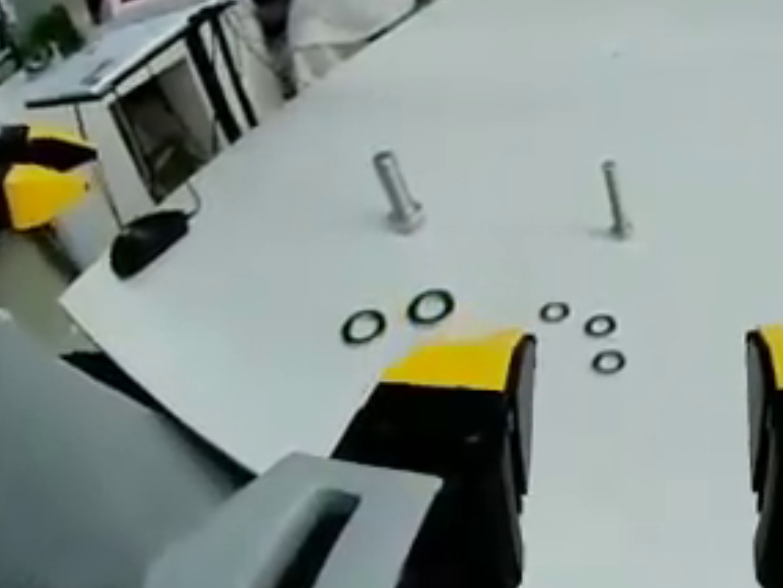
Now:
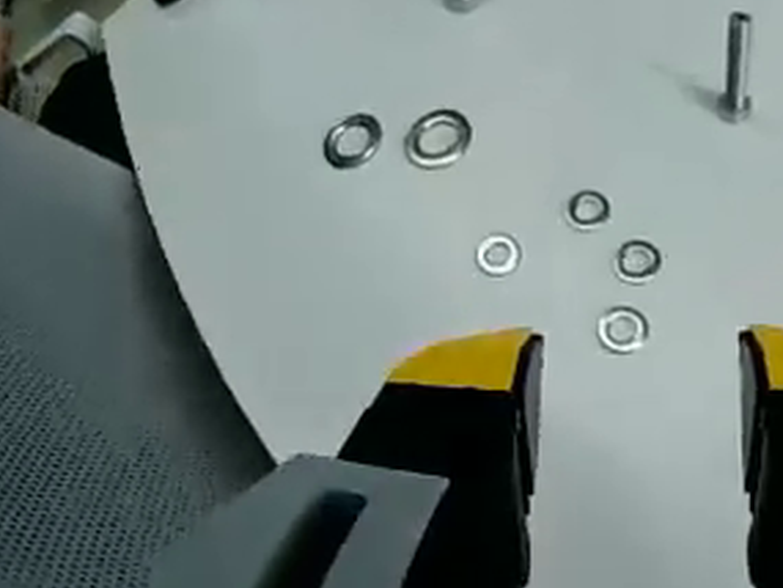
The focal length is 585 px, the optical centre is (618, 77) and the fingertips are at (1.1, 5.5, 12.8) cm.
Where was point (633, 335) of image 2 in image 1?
[614, 367]
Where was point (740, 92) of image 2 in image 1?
[623, 219]
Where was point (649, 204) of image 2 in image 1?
[596, 296]
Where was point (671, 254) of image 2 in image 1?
[623, 316]
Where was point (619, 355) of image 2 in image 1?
[612, 378]
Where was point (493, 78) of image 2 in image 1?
[453, 264]
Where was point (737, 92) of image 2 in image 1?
[622, 220]
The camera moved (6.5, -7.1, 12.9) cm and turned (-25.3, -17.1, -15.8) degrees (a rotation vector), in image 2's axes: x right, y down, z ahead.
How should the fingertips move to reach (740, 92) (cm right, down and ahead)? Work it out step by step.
In image 1: (623, 219)
Lens distortion: small
Corrected for the turn = (623, 219) rotated by (25.3, 17.1, 15.8) degrees = (799, -21)
Shift in y = -21 - 92 = -113 px
Pixels from centre = -21 - 77 = -98 px
Depth = (focal length · move down - pixels from centre · move ahead) / shift = (585 · (-7.1) - (-98) · 12.9) / (-113) = (-4153.5 - (-1264.2)) / (-113) = -2889.3 / (-113) = 25.6 cm
Right of the camera = (x - centre x) · depth / focal length = (740 - 618) · 25.6 / 585 = 5.3 cm
Down from the camera = (y - centre y) · depth / focal length = (92 - 77) · 25.6 / 585 = 0.7 cm
Offset = (right, down, depth) - fingertips = (5.3, 0.7, 25.6) - (1.1, 5.5, 12.8) = (4.2, -4.8, 12.8) cm
Between the fingers? no
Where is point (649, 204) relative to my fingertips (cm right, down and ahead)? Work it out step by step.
In image 1: (596, 296)
Lens distortion: too large to triangulate
Depth by eye ≈ 24.6 cm
Right of the camera ≈ 1.3 cm
Down from the camera ≈ 5.5 cm
Offset = (right, down, depth) - fingertips = (1.3, 5.5, 24.6) - (1.1, 5.5, 12.8) = (0.2, 0.0, 11.8) cm
Between the fingers? no
